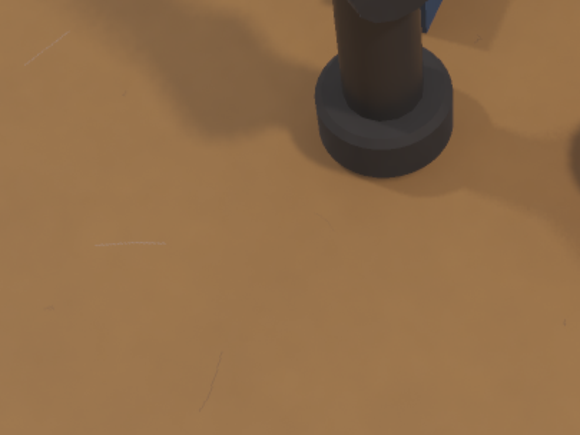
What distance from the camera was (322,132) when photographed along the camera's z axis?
888 millimetres

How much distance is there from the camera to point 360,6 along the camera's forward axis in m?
0.760

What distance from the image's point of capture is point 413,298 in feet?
2.789

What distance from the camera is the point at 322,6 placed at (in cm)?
95.8

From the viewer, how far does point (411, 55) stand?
0.832 m

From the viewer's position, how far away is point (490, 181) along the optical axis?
88.4 cm

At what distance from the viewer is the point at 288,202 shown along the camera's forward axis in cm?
88.8
